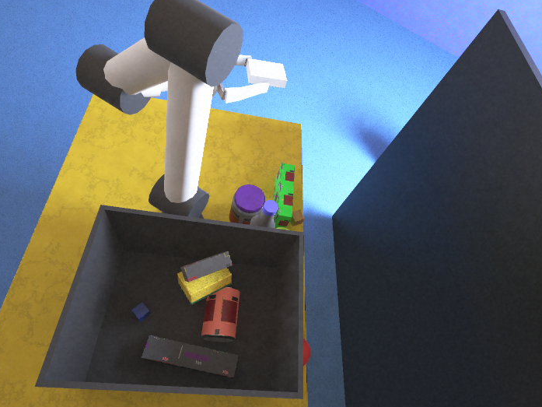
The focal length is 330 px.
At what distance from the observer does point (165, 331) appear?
754 millimetres

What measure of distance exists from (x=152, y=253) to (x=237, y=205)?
0.785 feet

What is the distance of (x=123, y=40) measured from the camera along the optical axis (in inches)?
81.99

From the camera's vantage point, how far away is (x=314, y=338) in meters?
1.448

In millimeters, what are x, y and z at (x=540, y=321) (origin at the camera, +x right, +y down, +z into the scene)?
(500, 218, 611)

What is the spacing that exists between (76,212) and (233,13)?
2165 mm

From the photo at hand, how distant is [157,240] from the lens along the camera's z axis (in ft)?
2.476

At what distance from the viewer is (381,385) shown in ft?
3.634

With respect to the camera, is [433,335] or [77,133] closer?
[433,335]

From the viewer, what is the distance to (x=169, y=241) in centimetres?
75.5

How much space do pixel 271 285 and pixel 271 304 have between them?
0.046m

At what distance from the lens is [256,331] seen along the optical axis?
2.601 ft

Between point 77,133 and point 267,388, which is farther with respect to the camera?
point 77,133

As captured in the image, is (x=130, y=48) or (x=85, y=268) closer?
(x=130, y=48)

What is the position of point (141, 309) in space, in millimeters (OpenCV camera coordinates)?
(-284, 232, 740)

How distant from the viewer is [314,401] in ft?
4.368

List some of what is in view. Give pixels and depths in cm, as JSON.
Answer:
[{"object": "box", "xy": [266, 73], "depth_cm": 73.3}, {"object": "can", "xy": [221, 315], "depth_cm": 72.3}, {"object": "cube", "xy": [141, 311], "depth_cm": 73.8}]

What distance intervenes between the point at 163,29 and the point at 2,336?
2.279ft
